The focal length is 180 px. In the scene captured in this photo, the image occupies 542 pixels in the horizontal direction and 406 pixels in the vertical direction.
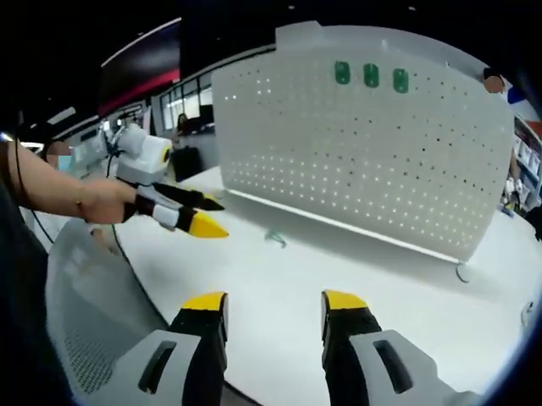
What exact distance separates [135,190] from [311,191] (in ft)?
1.09

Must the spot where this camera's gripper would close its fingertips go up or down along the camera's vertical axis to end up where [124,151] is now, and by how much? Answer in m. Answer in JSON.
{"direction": "up", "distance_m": 0.130}

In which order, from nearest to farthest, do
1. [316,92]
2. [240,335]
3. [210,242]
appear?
[240,335], [316,92], [210,242]

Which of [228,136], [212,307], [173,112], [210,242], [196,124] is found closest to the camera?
[212,307]

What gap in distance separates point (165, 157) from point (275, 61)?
282 mm

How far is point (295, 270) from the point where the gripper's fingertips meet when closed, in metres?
0.17

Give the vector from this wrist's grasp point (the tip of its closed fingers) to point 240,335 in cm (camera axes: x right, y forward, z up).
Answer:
(-5.5, 6.4, -11.1)

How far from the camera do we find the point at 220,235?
0.22 m

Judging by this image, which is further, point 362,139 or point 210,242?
point 210,242

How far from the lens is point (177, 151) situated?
94.22 inches

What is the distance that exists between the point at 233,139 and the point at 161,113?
5968 mm

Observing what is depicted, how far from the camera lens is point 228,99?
38.1 cm

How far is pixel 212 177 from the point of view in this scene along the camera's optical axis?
0.67m

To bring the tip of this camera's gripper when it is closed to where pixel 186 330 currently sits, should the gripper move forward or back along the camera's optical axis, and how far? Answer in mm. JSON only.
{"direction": "back", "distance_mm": 69}

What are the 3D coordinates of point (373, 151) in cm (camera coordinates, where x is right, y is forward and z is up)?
(17.5, 26.9, 10.1)

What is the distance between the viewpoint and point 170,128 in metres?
4.21

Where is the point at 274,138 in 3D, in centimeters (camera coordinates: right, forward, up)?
(0.1, 37.0, 15.5)

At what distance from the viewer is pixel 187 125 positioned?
2.51 m

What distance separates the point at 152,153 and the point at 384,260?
41.1cm

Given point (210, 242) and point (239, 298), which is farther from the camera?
point (210, 242)

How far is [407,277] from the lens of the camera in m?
0.24

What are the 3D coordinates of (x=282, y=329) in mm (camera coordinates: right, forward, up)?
(11, 199, -159)

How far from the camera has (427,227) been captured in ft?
0.85

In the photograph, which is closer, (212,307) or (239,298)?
(212,307)

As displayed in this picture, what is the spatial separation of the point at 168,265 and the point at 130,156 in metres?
0.22

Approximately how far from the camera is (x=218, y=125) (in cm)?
44.3

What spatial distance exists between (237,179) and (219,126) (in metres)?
0.16
